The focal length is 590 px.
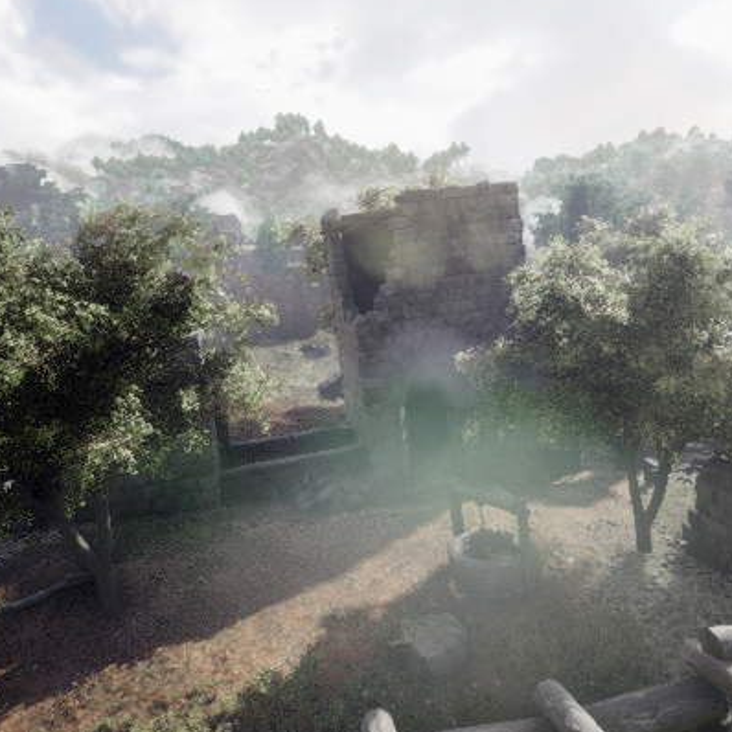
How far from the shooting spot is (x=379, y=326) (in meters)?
18.8

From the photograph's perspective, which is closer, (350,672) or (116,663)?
(350,672)

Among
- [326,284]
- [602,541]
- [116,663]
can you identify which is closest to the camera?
[116,663]

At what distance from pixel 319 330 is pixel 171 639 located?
133 feet

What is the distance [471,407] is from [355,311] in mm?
5001

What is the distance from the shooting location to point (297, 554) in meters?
15.1

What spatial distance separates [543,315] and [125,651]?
1146 cm

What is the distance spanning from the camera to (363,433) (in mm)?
20624

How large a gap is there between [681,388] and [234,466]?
15760 millimetres

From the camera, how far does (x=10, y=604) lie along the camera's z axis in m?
14.1

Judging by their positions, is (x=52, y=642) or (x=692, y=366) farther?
(x=52, y=642)

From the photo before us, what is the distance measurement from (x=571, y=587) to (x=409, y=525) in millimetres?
4634

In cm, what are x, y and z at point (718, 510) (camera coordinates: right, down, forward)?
(787, 316, 1286)

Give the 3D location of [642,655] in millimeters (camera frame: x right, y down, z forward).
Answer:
(5104, 5229, 10977)

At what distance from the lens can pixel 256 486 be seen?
65.5ft

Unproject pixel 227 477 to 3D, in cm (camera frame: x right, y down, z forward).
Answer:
(-431, 340, 1972)

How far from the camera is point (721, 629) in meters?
7.79

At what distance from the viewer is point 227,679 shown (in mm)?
11134

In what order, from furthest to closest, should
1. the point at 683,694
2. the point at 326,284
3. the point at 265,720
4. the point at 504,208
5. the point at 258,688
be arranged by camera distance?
the point at 326,284 > the point at 504,208 > the point at 258,688 > the point at 265,720 > the point at 683,694

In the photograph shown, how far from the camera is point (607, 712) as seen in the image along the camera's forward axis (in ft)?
26.0

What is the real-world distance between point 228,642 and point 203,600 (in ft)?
5.38

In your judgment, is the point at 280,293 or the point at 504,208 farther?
the point at 280,293

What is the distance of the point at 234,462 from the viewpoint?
2225cm
